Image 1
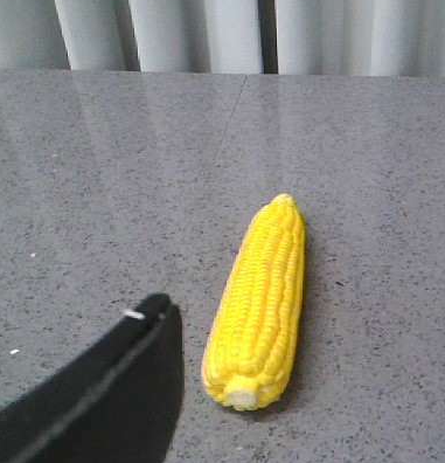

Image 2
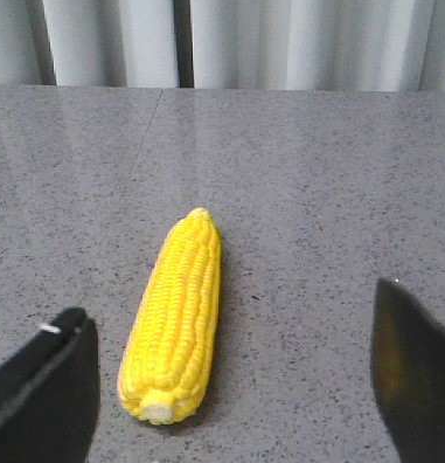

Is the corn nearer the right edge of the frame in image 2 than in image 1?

no

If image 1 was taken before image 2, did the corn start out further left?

no

